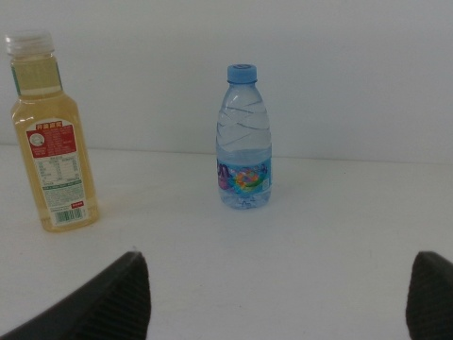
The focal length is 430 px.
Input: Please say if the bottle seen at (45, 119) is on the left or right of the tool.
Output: Left.
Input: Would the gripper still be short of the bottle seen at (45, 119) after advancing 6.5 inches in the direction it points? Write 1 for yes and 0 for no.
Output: 1
